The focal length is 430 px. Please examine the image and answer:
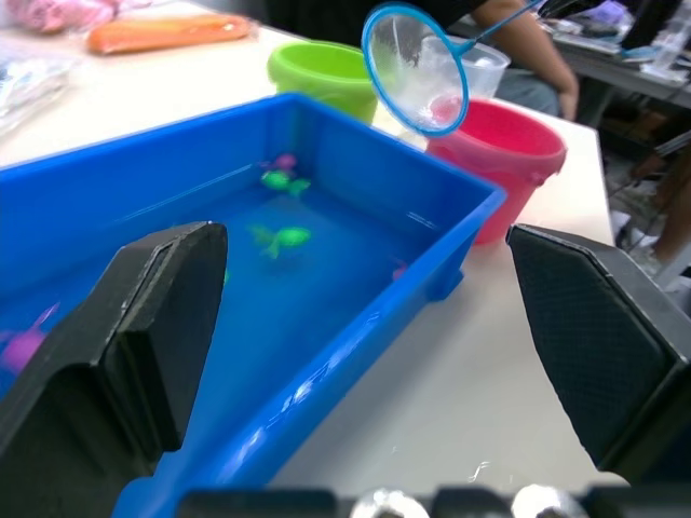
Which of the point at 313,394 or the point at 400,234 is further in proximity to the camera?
the point at 400,234

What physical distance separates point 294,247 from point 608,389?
0.240 metres

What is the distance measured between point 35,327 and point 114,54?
18.91 inches

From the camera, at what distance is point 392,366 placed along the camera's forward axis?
23.5 centimetres

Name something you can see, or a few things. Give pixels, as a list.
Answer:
- cup (476, 66)
- net (415, 66)

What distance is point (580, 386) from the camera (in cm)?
7.3

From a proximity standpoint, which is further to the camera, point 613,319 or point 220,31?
point 220,31

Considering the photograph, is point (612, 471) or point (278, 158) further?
point (278, 158)

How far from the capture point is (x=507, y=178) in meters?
0.296

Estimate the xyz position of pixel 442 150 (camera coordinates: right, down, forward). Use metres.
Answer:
(0.068, -0.079, 0.306)

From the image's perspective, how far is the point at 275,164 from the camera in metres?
0.348

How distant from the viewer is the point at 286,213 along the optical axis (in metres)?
0.324

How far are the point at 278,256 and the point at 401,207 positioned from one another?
97mm

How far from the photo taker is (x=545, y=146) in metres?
0.338

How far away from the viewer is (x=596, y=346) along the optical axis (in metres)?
0.068

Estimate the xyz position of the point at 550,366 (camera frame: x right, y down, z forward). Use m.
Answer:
(0.040, 0.021, 0.084)

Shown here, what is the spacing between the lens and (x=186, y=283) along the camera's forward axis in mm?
71

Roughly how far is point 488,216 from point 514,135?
0.478 ft
